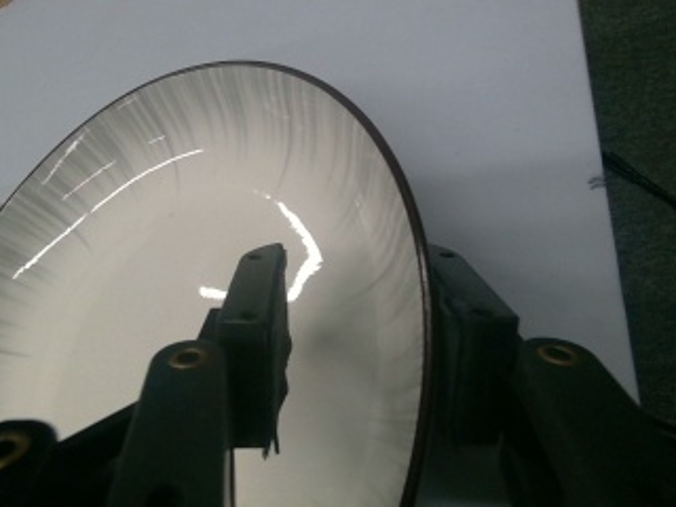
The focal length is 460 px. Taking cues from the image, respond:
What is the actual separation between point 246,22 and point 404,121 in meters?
0.099

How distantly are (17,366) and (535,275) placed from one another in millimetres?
173

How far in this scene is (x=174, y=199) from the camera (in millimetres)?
163

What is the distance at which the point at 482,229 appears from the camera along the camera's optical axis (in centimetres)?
12.5

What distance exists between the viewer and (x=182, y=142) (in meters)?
0.157

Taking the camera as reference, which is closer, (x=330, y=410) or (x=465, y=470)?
(x=465, y=470)

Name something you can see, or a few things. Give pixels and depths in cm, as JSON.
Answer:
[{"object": "plate", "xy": [178, 263], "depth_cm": 15.5}]

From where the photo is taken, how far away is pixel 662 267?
71.2 cm

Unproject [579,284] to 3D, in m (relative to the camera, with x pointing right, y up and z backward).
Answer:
(0.056, -0.007, -0.110)

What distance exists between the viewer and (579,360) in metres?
0.070

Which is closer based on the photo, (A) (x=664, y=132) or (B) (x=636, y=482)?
(B) (x=636, y=482)

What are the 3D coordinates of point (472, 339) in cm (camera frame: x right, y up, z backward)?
(2.0, -1.3, -7.2)

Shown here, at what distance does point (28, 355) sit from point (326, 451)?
12.0cm

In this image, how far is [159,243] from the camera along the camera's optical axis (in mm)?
162

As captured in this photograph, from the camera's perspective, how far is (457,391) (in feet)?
0.247

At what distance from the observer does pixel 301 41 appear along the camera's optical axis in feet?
0.591

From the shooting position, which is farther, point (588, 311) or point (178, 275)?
point (178, 275)

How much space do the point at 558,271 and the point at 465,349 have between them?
0.053 metres
